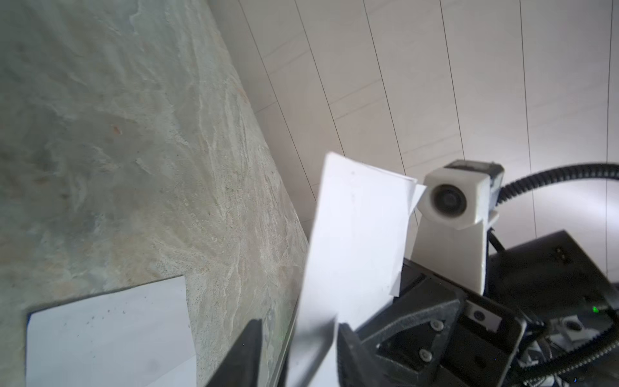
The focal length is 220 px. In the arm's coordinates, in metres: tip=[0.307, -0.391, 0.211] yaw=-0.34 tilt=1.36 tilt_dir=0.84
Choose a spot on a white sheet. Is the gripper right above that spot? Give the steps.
White sheet: at (114, 339)
Spot straight below the gripper: (296, 331)
Gap right in the image ≈ 0.022 m, ignoring height (the point only appears left of the landing spot because of the viewpoint)
Gap up in the image ≈ 0.015 m, ignoring height (the point only appears below the landing spot because of the viewpoint)
Image right, in the arm's axes = (cos(yaw), sin(yaw)) = (cos(-0.34), sin(-0.34)) = (0.943, -0.333)
Image up, in the arm's axes = (-sin(yaw), cos(yaw)) = (0.333, 0.943)
Move = gap right * image right + gap up * image up = 0.022 * (0.943, -0.333) + 0.015 * (0.333, 0.943) = (0.026, 0.007) m
Goal = tip + move = (0.307, -0.391) + (0.026, 0.007) = (0.333, -0.384) m
Length of the move = sqrt(0.026^2 + 0.007^2) = 0.027 m
Lined up (within 0.02 m)? 0.027 >= 0.02, so no
